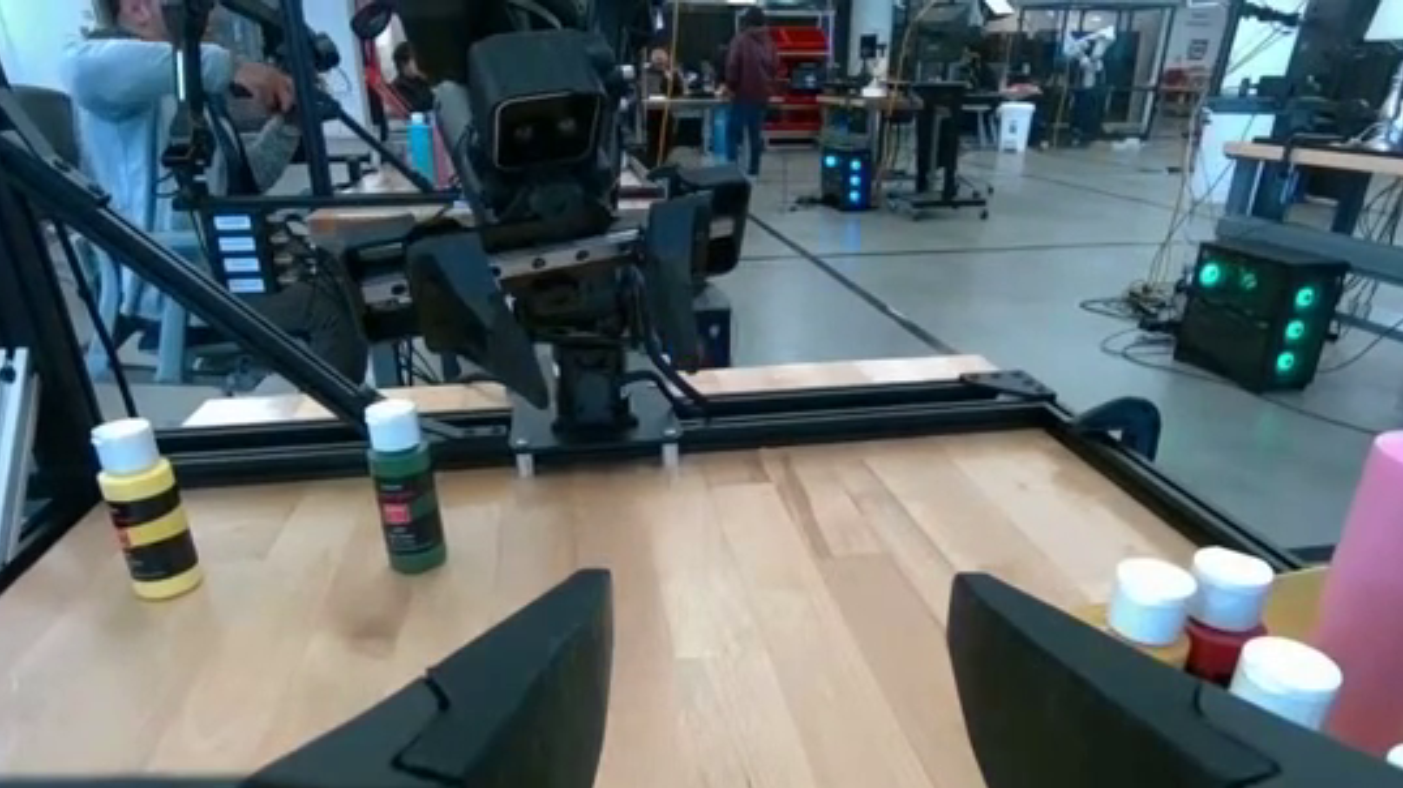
In the actual world, the yellow bottle @ 136,478 is how far from the green paint bottle @ 397,457 (centimeters)? A rough figure will do.
Answer: Close to 13 cm.
How far does the yellow bottle @ 136,478 extend at its longest (centimeters)? A rough figure will do.
Answer: That's around 10 cm.
